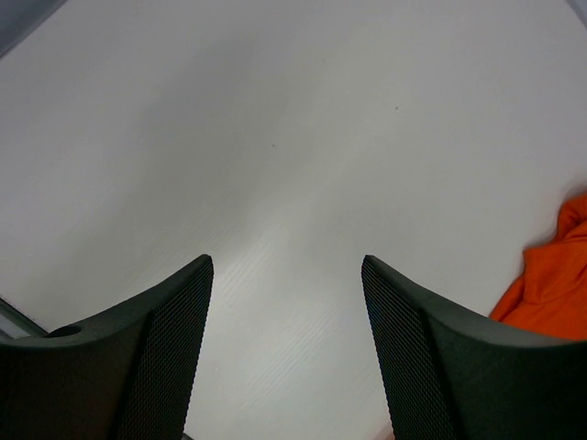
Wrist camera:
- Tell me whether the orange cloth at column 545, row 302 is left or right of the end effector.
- Right, that's it.
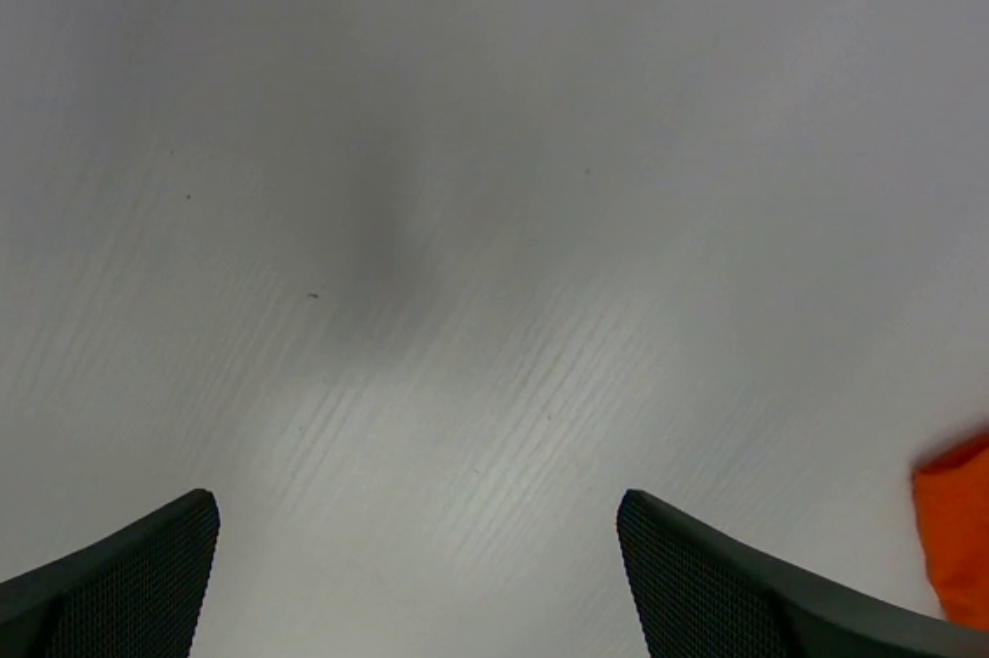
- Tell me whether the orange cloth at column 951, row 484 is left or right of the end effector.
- Right, that's it.
